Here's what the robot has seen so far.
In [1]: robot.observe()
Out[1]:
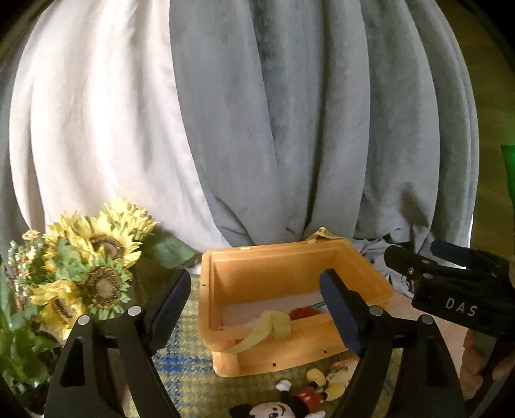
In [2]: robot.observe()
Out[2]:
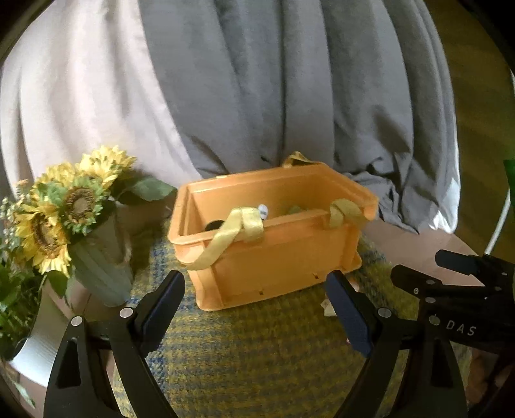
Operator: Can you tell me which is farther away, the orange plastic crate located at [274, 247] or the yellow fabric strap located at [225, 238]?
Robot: Probably the orange plastic crate.
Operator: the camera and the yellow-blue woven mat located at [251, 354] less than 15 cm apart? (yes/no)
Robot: No
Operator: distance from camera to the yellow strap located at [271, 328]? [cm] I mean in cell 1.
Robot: Approximately 20.0 cm.
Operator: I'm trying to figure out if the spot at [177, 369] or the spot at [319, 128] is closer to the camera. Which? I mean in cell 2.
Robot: That would be the spot at [177, 369].
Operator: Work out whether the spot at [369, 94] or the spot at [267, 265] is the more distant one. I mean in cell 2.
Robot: It's the spot at [369, 94].
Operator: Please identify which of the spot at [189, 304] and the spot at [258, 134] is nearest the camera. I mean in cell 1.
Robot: The spot at [258, 134] is the nearer one.
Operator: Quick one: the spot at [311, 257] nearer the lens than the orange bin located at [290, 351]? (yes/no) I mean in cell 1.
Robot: No
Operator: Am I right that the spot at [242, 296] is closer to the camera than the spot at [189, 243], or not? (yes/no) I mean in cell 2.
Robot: No
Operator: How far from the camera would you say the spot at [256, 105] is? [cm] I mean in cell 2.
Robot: It's about 32.6 cm away.
